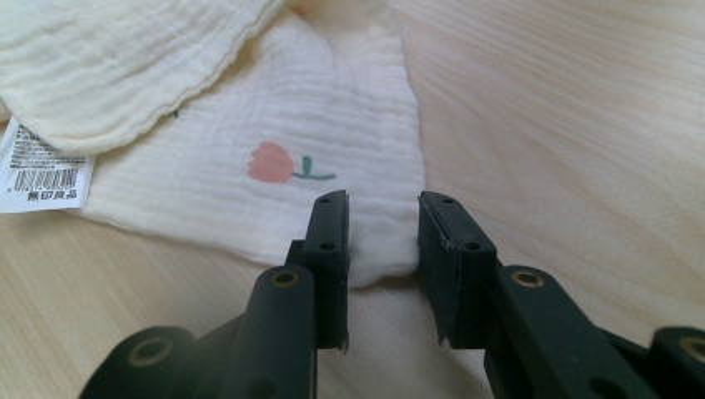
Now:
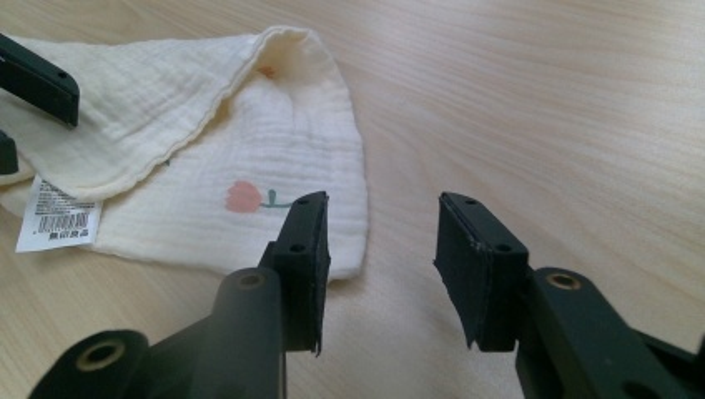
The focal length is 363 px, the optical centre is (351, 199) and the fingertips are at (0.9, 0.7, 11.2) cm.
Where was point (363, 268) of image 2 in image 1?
[420, 262]
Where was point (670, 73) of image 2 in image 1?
out of view
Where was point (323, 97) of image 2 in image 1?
[369, 47]
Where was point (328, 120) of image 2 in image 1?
[375, 75]
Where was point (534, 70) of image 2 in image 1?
[626, 30]
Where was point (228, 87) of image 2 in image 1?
[254, 24]
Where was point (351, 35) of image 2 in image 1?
out of view
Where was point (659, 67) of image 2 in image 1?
out of view
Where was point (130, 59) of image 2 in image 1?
out of view
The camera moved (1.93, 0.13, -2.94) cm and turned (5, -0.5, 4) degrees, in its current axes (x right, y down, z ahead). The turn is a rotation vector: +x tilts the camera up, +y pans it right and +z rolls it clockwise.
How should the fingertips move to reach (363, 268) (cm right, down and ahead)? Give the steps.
In image 1: (420, 262)
Lens distortion: small
Corrected for the turn = (420, 262) rotated by (-5, 0.5, -4) degrees = (430, 290)
Disparity in x = 430 - 363 = 67 px
Pixels from centre = 430 - 351 = 79 px
Depth = (focal length · move right - pixels from centre · move ahead) / disparity = (363 · 1.93 - 79 · (-2.94)) / 67 = (700.59 - (-232.26)) / 67 = 932.85 / 67 = 13.9 cm
Right of the camera = (x - centre x) · depth / focal length = (363 - 351) · 13.9 / 363 = 0.5 cm
Down from the camera = (y - centre y) · depth / focal length = (268 - 199) · 13.9 / 363 = 2.6 cm
From the fingertips = (right, down, depth) - fingertips = (0.5, 2.6, 13.9) - (0.9, 0.7, 11.2) = (-0.4, 1.9, 2.7) cm
Between the fingers? no
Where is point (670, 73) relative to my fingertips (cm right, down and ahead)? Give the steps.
In image 1: out of view, so can't triangulate
Estimated depth ≈ 17.5 cm
Right of the camera = (x - centre x) · depth / focal length = (670 - 351) · 17.5 / 363 = 15.4 cm
Down from the camera = (y - centre y) · depth / focal length = (73 - 199) · 17.5 / 363 = -6.1 cm
From the fingertips = (right, down, depth) - fingertips = (15.4, -6.1, 17.5) - (0.9, 0.7, 11.2) = (14.5, -6.8, 6.3) cm
Between the fingers? no
